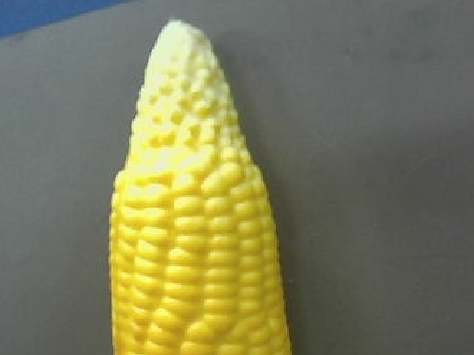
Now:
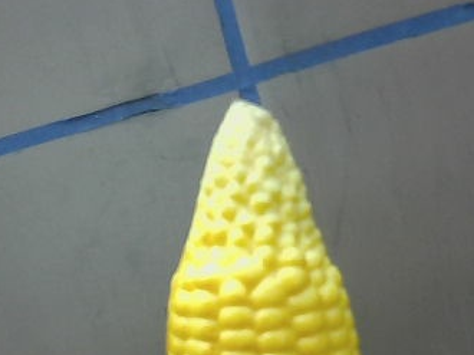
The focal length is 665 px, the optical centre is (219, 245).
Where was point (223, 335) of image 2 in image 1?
moved
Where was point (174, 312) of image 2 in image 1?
moved
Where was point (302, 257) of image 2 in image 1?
moved
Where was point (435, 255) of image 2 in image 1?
out of view
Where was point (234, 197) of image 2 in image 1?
moved
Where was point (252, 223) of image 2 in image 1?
moved
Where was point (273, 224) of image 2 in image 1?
moved
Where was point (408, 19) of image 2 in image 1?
out of view
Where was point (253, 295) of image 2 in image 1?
moved
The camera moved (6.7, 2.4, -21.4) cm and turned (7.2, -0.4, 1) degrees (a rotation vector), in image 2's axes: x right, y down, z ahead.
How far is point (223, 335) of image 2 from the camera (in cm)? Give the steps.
Same point in image 1: it moved, so can't triangulate
Depth ≈ 12.9 cm
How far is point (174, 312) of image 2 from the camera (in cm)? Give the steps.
Same point in image 1: it moved, so can't triangulate
Depth ≈ 13.5 cm
